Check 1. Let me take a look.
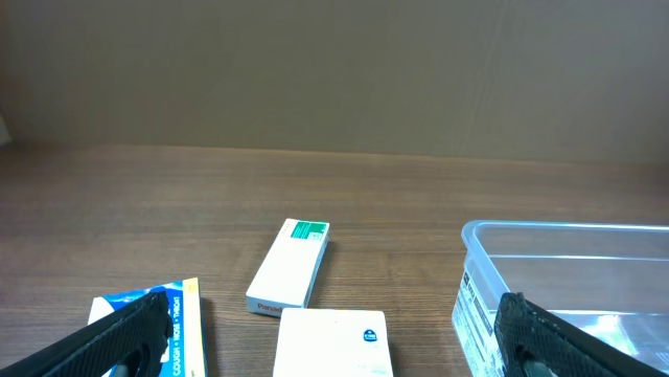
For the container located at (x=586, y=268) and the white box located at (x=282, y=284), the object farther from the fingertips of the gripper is the container.
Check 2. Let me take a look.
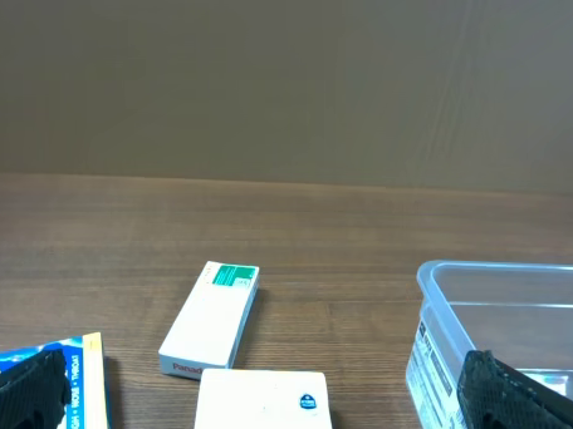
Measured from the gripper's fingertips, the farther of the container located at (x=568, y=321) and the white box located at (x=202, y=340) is the container.
